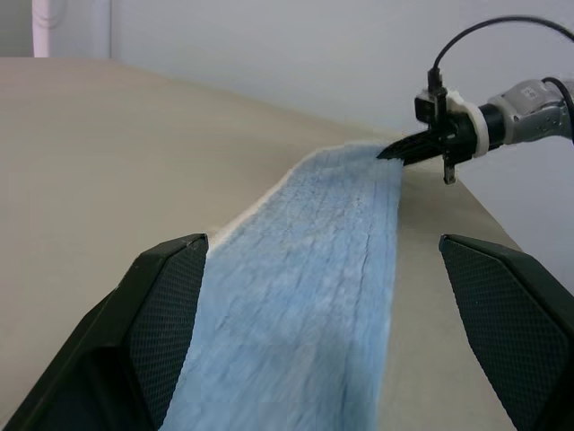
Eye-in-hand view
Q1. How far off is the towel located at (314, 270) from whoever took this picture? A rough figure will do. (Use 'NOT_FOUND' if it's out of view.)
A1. Relative to the camera, the towel located at (314, 270) sits at a depth of 21 centimeters.

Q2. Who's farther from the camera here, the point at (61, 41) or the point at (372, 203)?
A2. For the point at (61, 41) versus the point at (372, 203), the deeper object is the point at (61, 41).

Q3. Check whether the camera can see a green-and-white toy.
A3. No

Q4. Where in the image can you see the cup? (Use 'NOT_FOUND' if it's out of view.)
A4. NOT_FOUND

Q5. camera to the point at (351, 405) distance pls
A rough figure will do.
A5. Looking through the camera, the point at (351, 405) is about 14 centimeters away.

